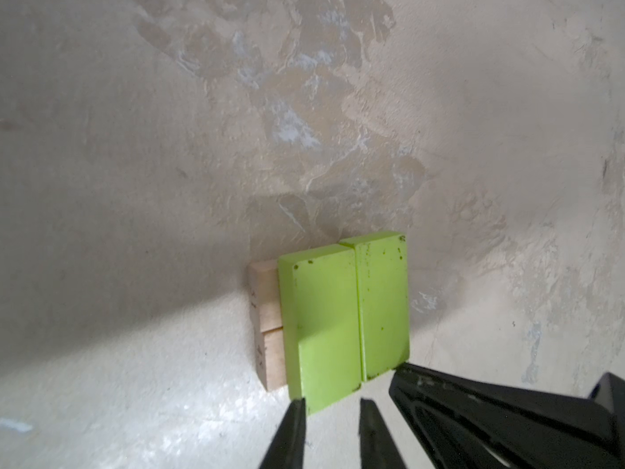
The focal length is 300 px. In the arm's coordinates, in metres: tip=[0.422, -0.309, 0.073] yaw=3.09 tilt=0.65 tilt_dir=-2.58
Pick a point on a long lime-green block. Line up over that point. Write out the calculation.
Long lime-green block: at (320, 271)
Going straight down, the gripper lands at: (294, 351)
Gap right in the picture ≈ 0.011 m
Gap up in the picture ≈ 0.029 m
Picture right, in the arm's axes = (cos(yaw), sin(yaw)) = (cos(3.09), sin(3.09)) = (-0.999, 0.052)
Picture up, in the arm's axes = (-sin(yaw), cos(yaw)) = (-0.052, -0.999)
Move = gap right × picture right + gap up × picture up = 0.011 × (-0.999, 0.052) + 0.029 × (-0.052, -0.999) = (-0.012, -0.028) m
New position = tip + move = (0.422, -0.309) + (-0.012, -0.028) = (0.410, -0.337) m
Length of the move = √((-0.012)² + (-0.028)²) = 0.030 m
Lined up to begin with (within 0.02 m)? 0.030 ≥ 0.02, so no
